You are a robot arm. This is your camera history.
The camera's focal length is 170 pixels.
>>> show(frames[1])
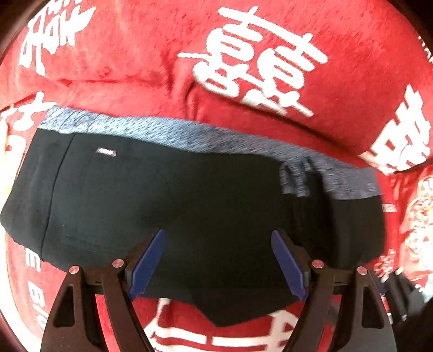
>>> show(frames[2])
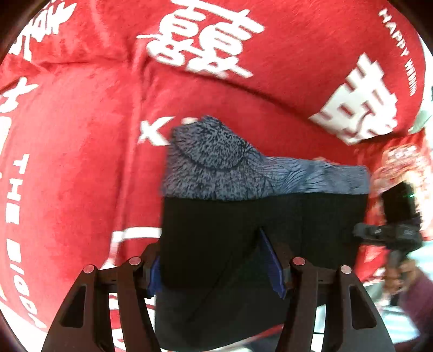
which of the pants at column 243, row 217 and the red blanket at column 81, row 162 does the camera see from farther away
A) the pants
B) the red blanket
B) the red blanket
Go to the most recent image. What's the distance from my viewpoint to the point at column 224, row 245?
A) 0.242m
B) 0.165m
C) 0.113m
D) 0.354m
C) 0.113m
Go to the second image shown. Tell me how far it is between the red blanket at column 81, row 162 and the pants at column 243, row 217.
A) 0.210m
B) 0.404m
A) 0.210m
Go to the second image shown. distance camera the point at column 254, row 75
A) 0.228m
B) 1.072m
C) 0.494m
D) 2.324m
A) 0.228m
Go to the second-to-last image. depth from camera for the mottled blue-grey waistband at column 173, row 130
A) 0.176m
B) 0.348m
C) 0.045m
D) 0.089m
A) 0.176m
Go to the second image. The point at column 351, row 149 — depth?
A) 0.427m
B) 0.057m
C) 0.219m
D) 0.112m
A) 0.427m
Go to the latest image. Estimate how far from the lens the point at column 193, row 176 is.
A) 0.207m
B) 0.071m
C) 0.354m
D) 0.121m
D) 0.121m
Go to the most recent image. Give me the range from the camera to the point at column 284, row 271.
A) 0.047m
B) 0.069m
B) 0.069m
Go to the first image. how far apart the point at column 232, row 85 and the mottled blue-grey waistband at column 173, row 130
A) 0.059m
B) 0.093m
B) 0.093m
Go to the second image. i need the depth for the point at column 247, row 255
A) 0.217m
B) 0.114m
B) 0.114m
